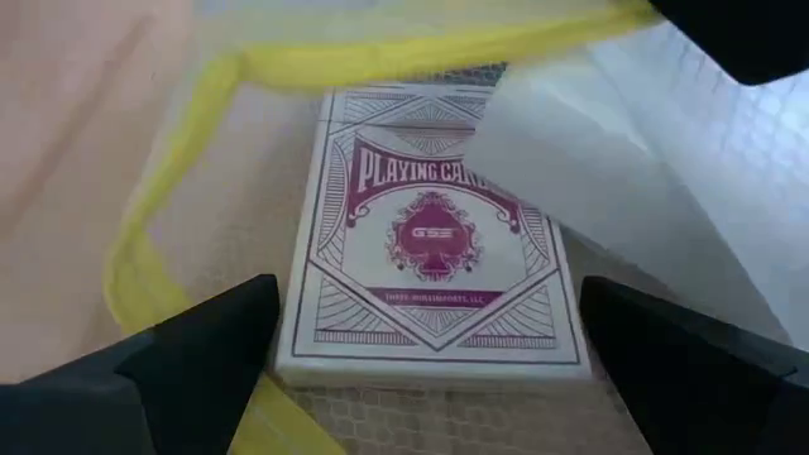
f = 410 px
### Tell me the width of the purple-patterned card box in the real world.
Roughly 0.072 metres

